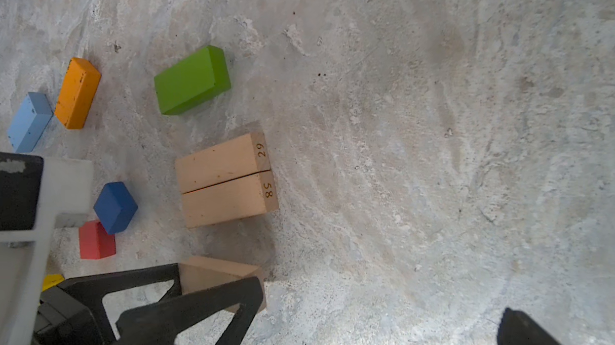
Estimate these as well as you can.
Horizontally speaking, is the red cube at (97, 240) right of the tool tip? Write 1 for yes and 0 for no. 0
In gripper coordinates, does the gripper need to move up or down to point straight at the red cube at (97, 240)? down
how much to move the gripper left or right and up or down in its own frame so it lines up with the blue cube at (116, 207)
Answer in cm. left: 18.0 centimetres, down: 9.1 centimetres
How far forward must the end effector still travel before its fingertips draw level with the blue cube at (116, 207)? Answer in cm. about 17.2 centimetres
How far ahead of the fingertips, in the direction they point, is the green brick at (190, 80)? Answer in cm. about 17.7 centimetres
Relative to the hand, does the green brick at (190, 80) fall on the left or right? left
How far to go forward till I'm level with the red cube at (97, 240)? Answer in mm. about 170 millimetres
